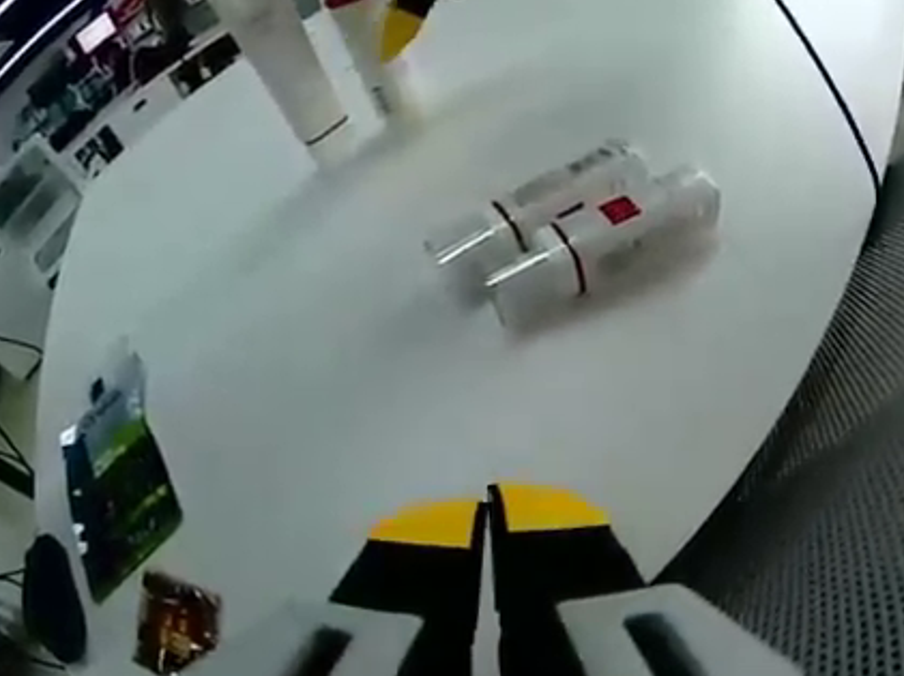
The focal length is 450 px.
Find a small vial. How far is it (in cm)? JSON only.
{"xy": [625, 234], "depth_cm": 18.9}
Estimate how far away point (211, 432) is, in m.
0.213
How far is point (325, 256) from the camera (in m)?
0.279
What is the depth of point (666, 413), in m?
0.161
